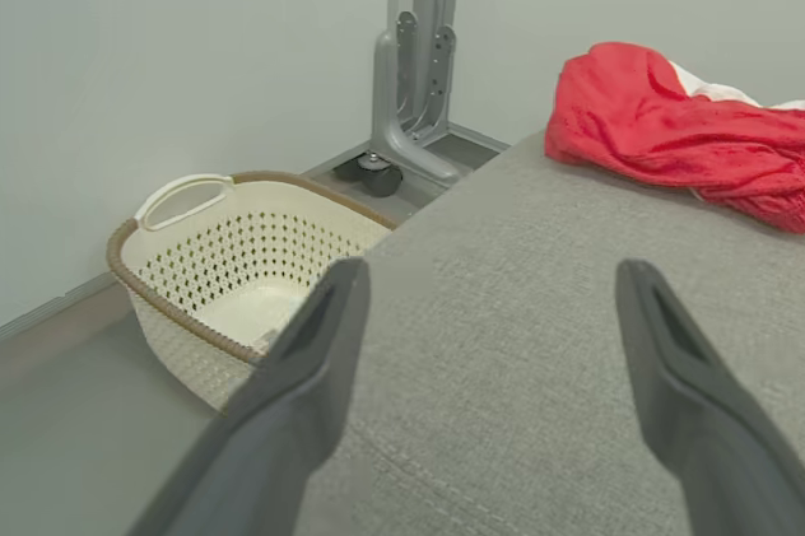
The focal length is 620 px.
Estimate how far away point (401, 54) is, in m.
1.020
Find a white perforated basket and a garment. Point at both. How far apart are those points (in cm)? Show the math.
White perforated basket: at (220, 264), depth ≈ 73.2 cm
Garment: at (747, 136), depth ≈ 37.2 cm
Gap in the image plane ≈ 47.0 cm
Depth gap = 73.2 − 37.2 = 36.0 cm
Straight-line distance = √(gap in the image plane² + depth gap²) = √(47.0² + 36.0²) = 59.2 cm
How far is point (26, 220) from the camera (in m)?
0.568
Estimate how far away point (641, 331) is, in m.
0.090
